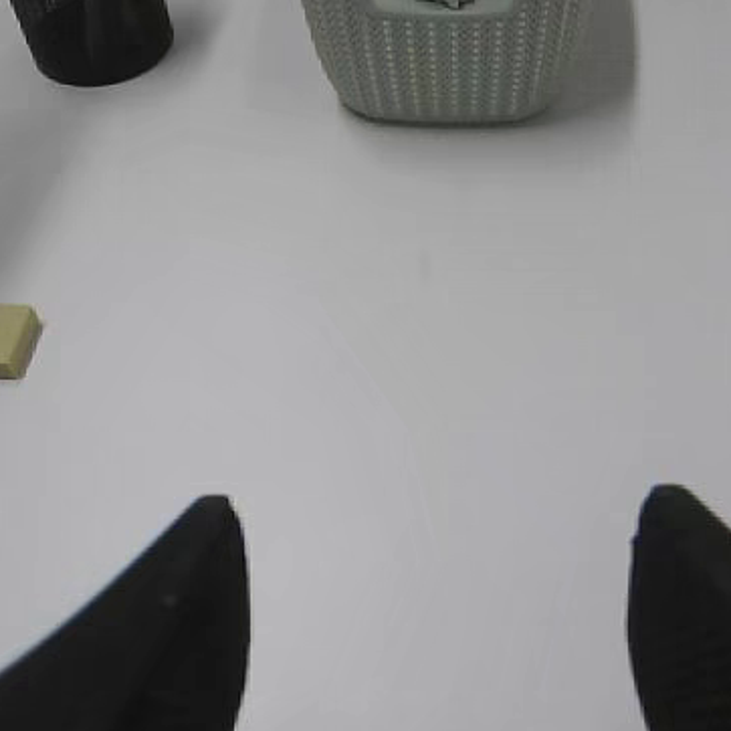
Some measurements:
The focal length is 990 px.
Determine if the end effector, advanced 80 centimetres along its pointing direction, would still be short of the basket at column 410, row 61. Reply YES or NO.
NO
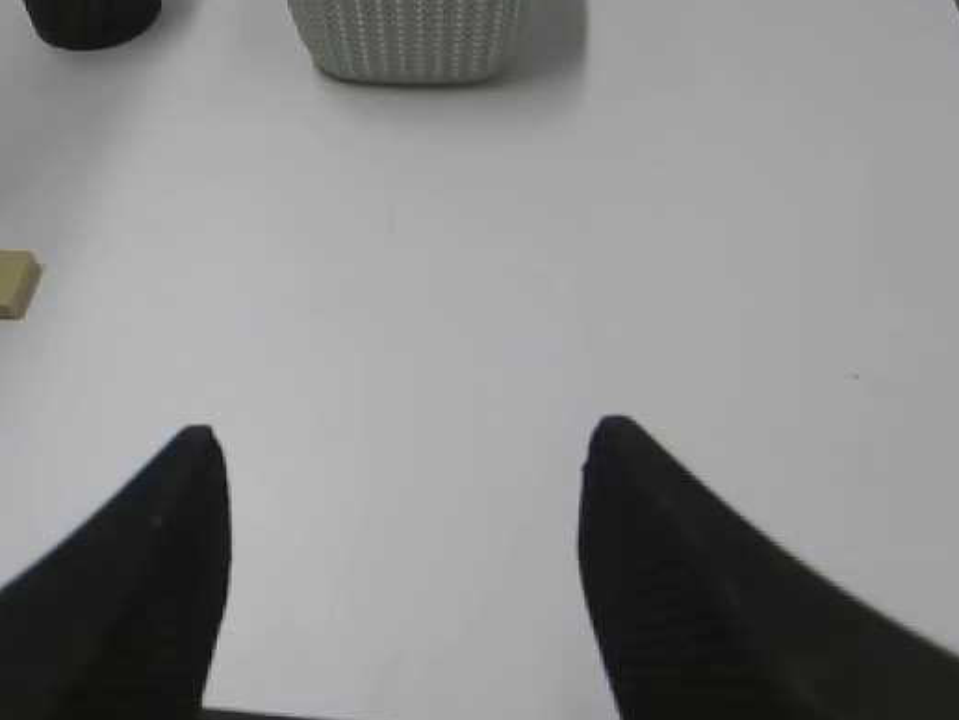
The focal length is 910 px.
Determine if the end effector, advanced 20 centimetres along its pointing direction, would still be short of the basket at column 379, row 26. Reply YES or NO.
YES
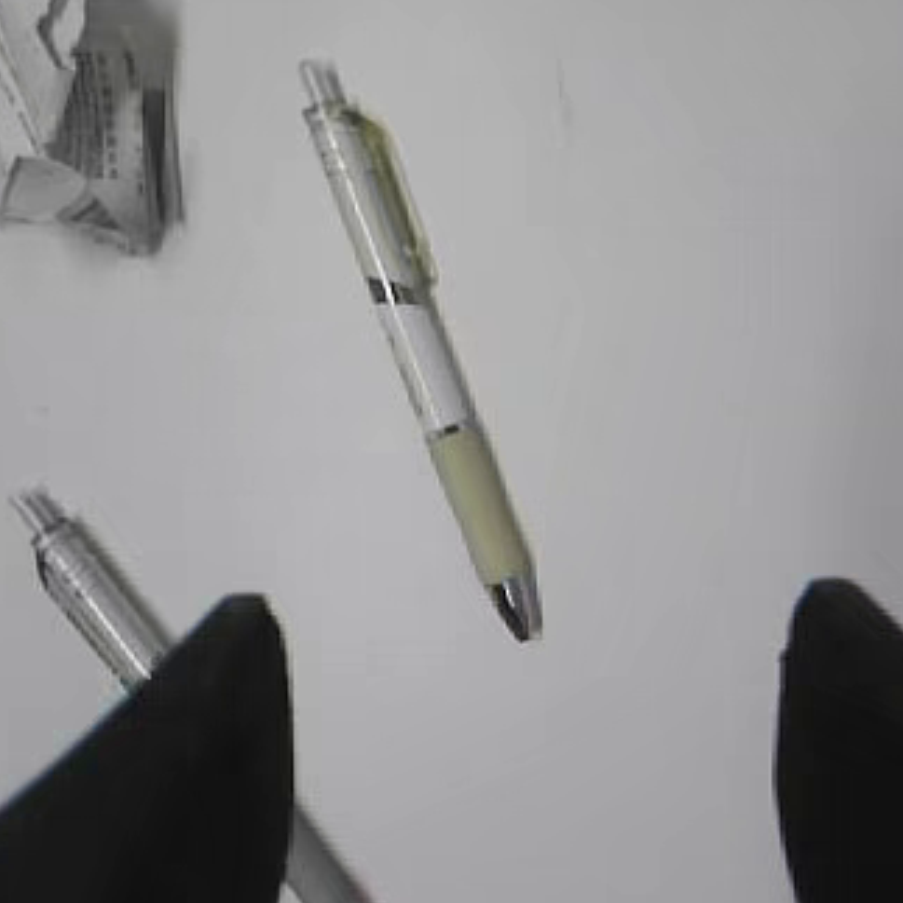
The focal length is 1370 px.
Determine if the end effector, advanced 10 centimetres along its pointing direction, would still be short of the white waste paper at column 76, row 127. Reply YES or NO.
YES
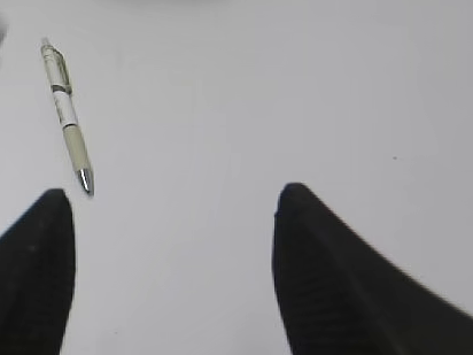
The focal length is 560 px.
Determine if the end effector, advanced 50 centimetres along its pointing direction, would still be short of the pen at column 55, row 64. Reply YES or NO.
NO
